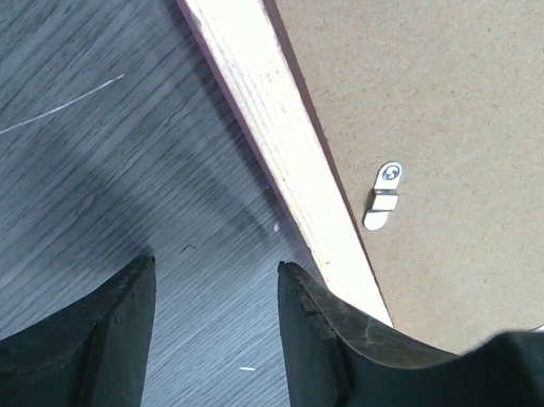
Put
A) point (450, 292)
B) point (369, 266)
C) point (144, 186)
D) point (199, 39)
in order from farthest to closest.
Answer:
point (450, 292) → point (369, 266) → point (144, 186) → point (199, 39)

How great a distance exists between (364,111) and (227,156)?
4.2 cm

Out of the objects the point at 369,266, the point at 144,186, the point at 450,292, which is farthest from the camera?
the point at 450,292

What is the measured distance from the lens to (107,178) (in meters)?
0.128

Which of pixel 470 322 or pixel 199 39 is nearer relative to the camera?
pixel 199 39

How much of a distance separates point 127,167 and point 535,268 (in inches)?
6.29

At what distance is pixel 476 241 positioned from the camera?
0.565 feet

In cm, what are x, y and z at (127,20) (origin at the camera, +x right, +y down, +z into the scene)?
(-3.6, -4.5, 11.0)

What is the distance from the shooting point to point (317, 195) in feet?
0.436

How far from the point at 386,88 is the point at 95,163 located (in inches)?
3.31

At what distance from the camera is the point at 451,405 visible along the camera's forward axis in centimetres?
4.5

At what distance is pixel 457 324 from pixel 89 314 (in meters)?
0.155

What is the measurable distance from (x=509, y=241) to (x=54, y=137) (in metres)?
0.160

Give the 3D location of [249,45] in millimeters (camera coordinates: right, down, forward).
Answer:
(-5, -36, 106)

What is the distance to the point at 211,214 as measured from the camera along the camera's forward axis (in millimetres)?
146

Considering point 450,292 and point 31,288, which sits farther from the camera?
point 450,292

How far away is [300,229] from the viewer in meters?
0.137

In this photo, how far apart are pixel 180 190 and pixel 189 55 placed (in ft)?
0.132

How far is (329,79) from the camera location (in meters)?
0.125

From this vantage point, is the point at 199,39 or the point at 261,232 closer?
the point at 199,39

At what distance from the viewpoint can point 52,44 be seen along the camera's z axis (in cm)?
10.7

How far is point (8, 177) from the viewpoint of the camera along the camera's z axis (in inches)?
4.66

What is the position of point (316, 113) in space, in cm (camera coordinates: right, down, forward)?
(1.2, -2.5, 12.9)
